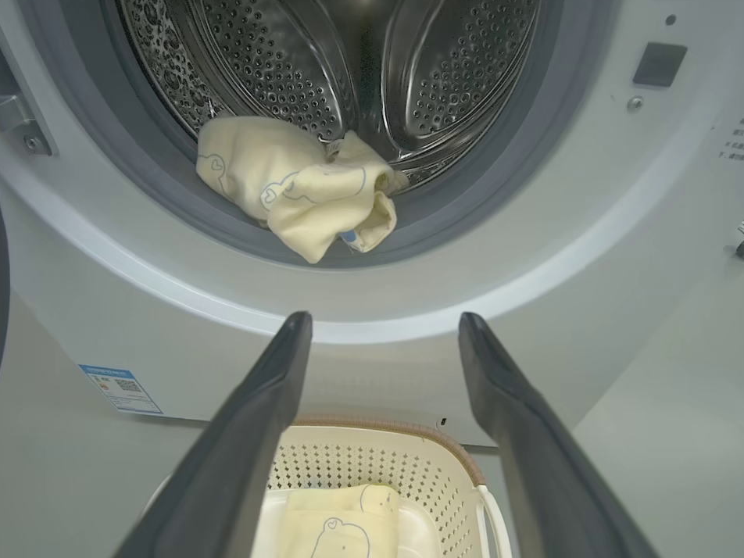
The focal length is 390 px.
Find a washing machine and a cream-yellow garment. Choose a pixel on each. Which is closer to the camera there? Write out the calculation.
Washing machine: pixel (588, 121), depth ≈ 22.5 cm
Cream-yellow garment: pixel (341, 521), depth ≈ 38.4 cm
Comparison: 22.5 < 38.4
Closer: washing machine
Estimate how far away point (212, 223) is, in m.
0.298
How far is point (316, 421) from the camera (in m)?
0.384
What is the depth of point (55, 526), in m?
0.416
